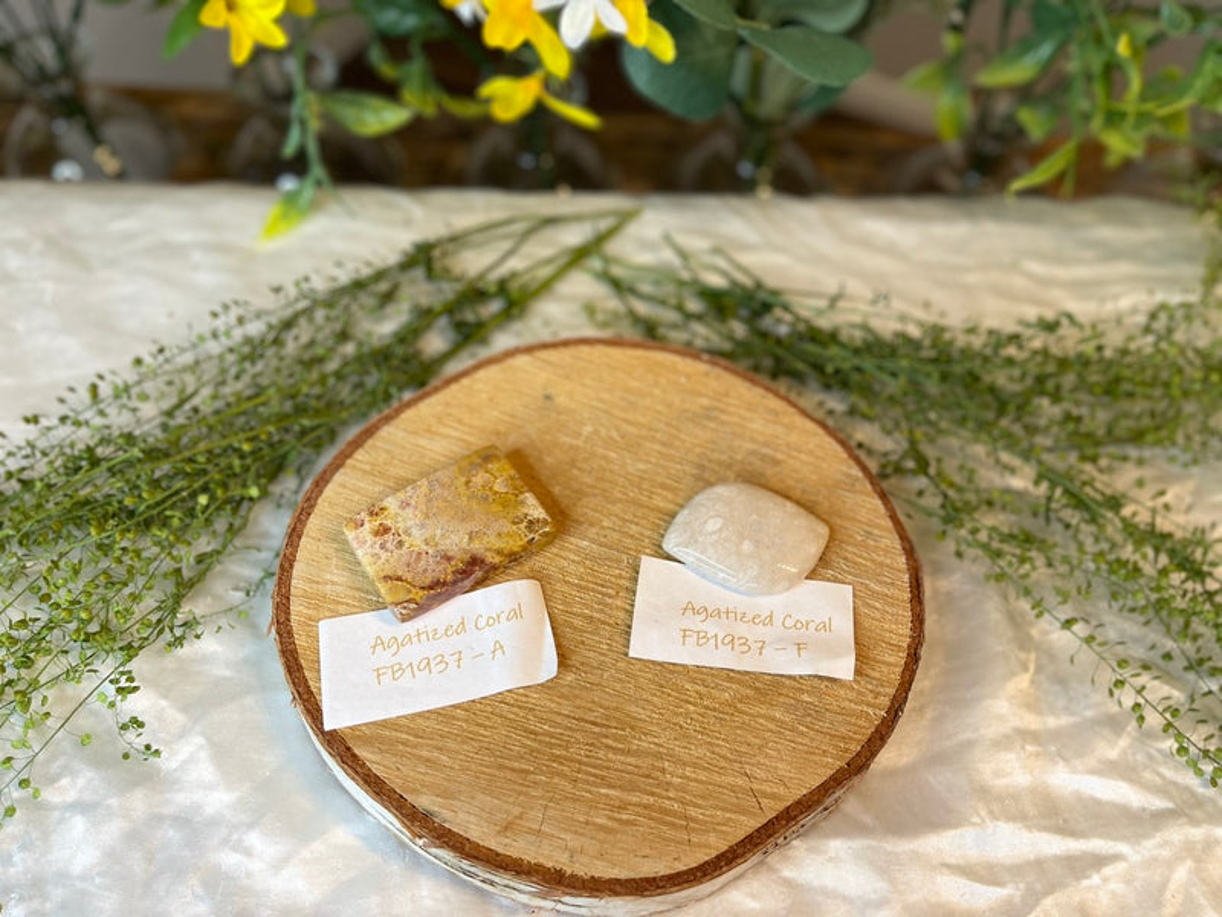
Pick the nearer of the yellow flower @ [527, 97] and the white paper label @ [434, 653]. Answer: The white paper label.
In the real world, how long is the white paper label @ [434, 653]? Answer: ~5.7 cm.
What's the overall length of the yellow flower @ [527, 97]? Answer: ~3.7 cm.
